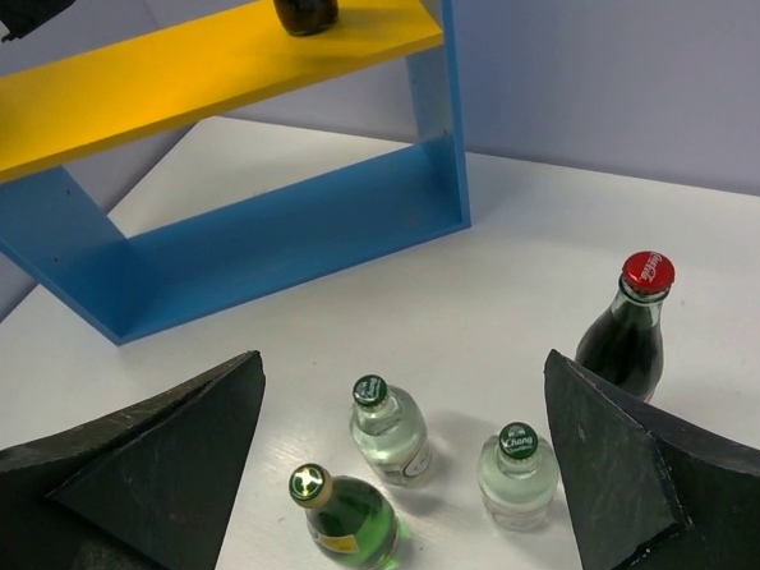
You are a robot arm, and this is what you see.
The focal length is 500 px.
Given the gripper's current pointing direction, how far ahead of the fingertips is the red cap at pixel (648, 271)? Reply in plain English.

Still 11.1 cm.

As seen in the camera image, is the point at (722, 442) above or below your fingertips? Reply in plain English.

The point at (722, 442) appears below the fingertips in the camera image.

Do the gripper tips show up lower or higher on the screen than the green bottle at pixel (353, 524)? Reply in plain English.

The gripper tips are higher in the image.

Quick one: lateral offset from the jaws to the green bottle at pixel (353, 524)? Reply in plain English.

4.6 cm left, roughly.

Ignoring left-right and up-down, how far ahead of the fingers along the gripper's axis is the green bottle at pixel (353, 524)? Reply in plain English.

It's 3.4 cm.

